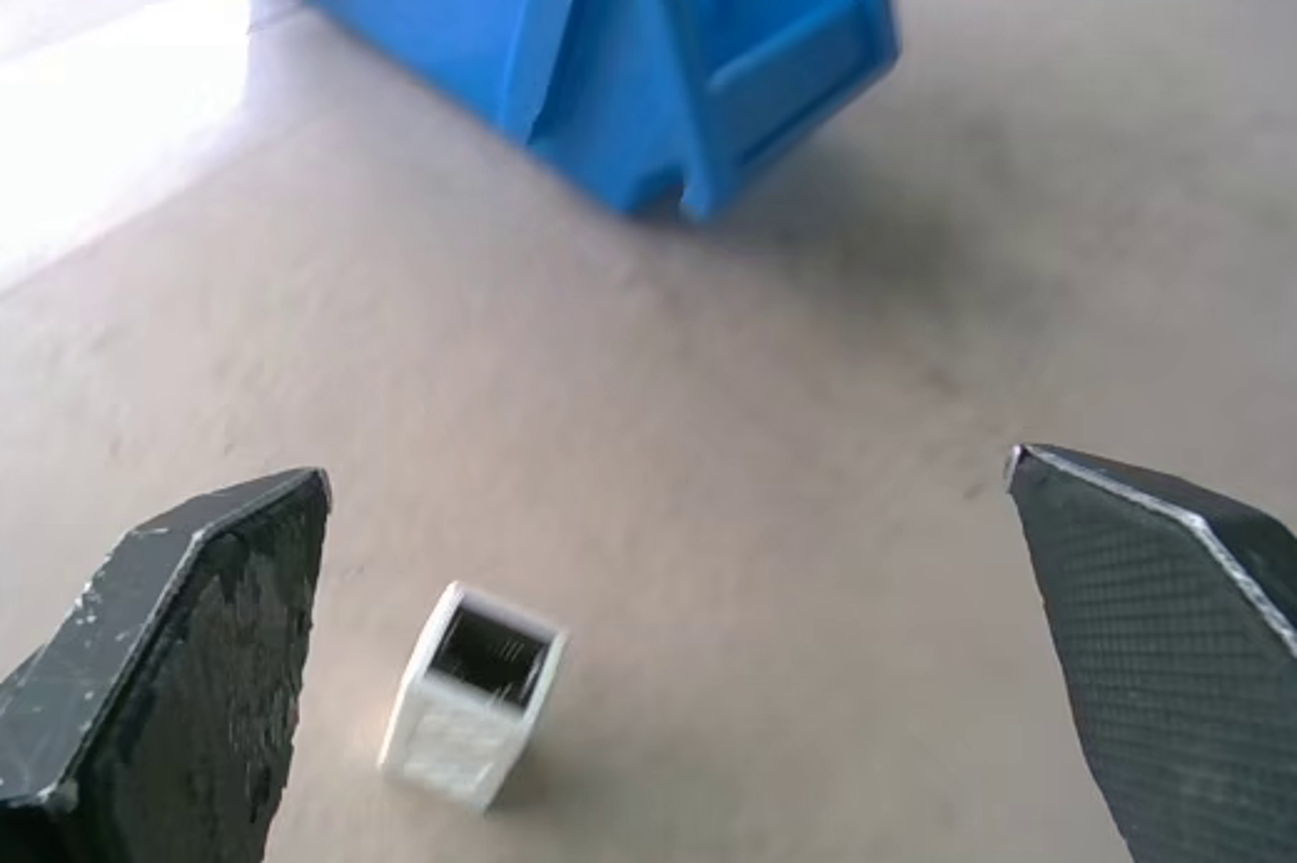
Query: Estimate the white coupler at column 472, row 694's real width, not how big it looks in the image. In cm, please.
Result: 1.8 centimetres.
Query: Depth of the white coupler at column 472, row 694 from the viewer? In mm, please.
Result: 131 millimetres.
